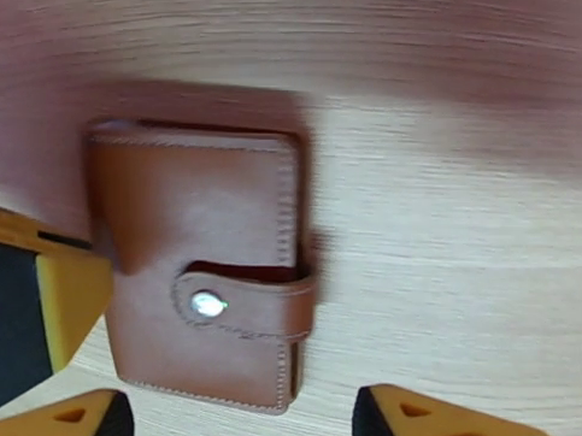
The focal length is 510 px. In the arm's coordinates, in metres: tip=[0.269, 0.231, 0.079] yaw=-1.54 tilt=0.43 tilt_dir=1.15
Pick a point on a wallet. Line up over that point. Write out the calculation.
Wallet: at (197, 214)
Spot straight below the gripper: (332, 253)
Offset right in the image ≈ -0.041 m
Offset up in the image ≈ 0.012 m
Image right, in the arm's axes = (cos(yaw), sin(yaw)) = (cos(-1.54), sin(-1.54)) = (0.031, -1.000)
Image up, in the arm's axes = (-sin(yaw), cos(yaw)) = (1.000, 0.031)
Move = offset right * image right + offset up * image up = -0.041 * (0.031, -1.000) + 0.012 * (1.000, 0.031) = (0.011, 0.041) m
Target = tip + move = (0.269, 0.231) + (0.011, 0.041) = (0.280, 0.272) m
Length of the move = sqrt(0.011^2 + 0.041^2) = 0.042 m
Lined up to begin with (within 0.02 m)? 0.042 >= 0.02, so no
